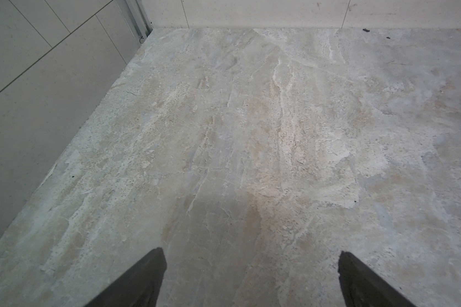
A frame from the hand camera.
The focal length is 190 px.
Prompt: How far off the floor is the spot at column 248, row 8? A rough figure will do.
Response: 2 centimeters

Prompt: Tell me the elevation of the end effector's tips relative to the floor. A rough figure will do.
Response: 6 centimeters

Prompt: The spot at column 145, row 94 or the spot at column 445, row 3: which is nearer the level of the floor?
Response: the spot at column 145, row 94

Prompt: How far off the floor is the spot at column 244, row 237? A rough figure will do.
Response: 0 centimeters

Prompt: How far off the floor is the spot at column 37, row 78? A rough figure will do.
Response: 3 centimeters

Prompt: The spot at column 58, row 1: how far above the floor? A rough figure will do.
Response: 7 centimeters

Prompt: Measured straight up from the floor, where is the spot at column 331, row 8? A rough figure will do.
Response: 2 centimeters

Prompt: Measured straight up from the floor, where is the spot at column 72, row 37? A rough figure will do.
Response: 4 centimeters

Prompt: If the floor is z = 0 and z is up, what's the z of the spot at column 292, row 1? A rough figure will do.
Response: 3 centimeters

